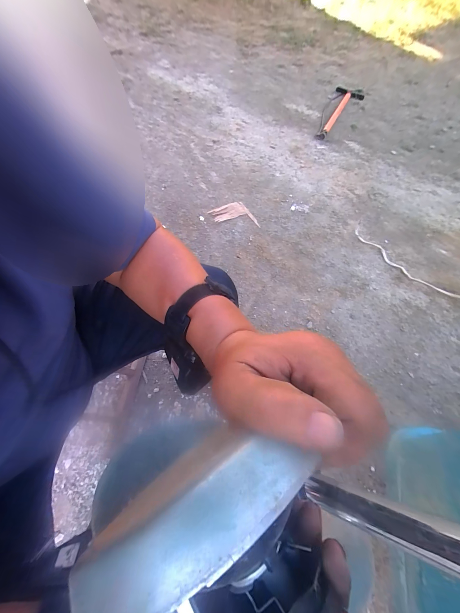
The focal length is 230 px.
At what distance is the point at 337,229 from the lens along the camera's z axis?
1.03m

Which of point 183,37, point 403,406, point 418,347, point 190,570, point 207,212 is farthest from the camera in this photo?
point 183,37

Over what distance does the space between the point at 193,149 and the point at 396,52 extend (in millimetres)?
1773

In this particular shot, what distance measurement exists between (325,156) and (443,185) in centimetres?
58.3

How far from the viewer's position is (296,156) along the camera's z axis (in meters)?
1.25

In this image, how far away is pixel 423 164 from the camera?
1195 mm

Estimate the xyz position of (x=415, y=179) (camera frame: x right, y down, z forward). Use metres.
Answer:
(0.922, -0.629, 1.163)

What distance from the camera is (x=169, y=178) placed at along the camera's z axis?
121.7 centimetres

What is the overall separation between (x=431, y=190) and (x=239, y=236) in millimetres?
962

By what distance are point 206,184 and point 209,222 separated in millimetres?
266

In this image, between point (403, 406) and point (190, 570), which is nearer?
point (190, 570)

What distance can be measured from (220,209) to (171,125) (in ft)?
2.73

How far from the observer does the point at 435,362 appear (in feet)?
2.52

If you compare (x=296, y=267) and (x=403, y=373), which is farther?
(x=296, y=267)

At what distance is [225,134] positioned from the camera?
1.41 meters

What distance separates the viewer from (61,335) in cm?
23.5

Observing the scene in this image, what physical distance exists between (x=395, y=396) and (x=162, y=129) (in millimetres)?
1785

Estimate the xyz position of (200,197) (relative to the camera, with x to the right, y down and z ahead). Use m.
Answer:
(-0.144, -0.535, 1.150)

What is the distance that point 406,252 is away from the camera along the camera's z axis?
95.9 cm

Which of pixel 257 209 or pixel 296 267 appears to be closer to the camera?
pixel 296 267

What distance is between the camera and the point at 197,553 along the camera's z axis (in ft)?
0.29

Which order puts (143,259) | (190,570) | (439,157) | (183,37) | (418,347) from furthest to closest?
1. (183,37)
2. (439,157)
3. (418,347)
4. (143,259)
5. (190,570)

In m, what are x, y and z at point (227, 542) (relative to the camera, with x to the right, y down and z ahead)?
(-0.001, 0.089, 0.088)
